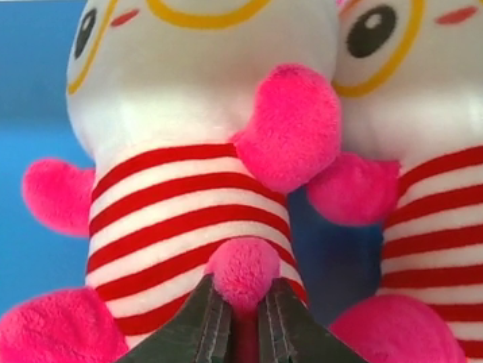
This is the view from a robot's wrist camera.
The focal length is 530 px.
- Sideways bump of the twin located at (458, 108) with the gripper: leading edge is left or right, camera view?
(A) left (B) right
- (B) right
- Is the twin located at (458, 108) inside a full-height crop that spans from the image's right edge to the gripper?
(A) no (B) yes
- (B) yes
